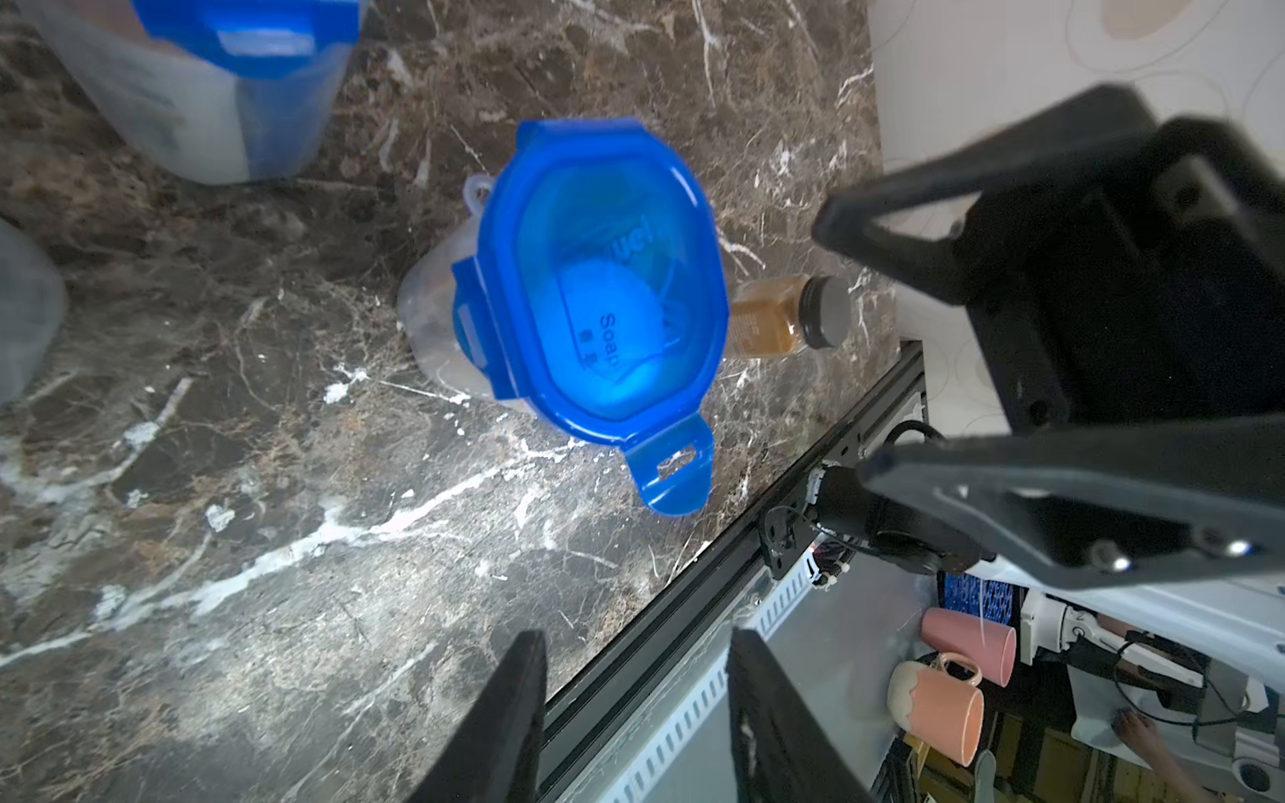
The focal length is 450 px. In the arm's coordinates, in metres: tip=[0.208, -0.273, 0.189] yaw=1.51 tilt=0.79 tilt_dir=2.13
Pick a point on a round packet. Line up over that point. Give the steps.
Round packet: pixel (597, 326)
Where the gripper would land: (417, 493)
Offset right in the picture ≈ 0.012 m
Offset up in the picture ≈ 0.068 m
Picture right, in the arm's axes = (cos(yaw), sin(yaw)) = (cos(1.51), sin(1.51)) = (0.061, 0.998)
Picture up, in the arm's axes = (-sin(yaw), cos(yaw)) = (-0.998, 0.061)
Move = offset right × picture right + offset up × picture up = 0.012 × (0.061, 0.998) + 0.068 × (-0.998, 0.061) = (-0.067, 0.016) m
Target = tip + move = (0.208, -0.273) + (-0.067, 0.016) = (0.141, -0.257) m
Distance to move = √((-0.067)² + 0.016²) = 0.069 m
Lined up before moving (within 0.02 m)? 0.069 ≥ 0.02, so no
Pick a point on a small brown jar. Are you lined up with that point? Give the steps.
Small brown jar: pixel (785, 320)
Where the gripper would land: (417, 493)
Offset right in the picture ≈ 0.200 m
Offset up in the picture ≈ 0.090 m
Picture right, in the arm's axes = (cos(yaw), sin(yaw)) = (cos(1.51), sin(1.51)) = (0.061, 0.998)
Picture up, in the arm's axes = (-sin(yaw), cos(yaw)) = (-0.998, 0.061)
Move = offset right × picture right + offset up × picture up = 0.200 × (0.061, 0.998) + 0.090 × (-0.998, 0.061) = (-0.078, 0.205) m
Target = tip + move = (0.208, -0.273) + (-0.078, 0.205) = (0.130, -0.068) m
Distance to move = √((-0.078)² + 0.205²) = 0.219 m
Lined up (within 0.02 m)? 0.219 ≥ 0.02, so no
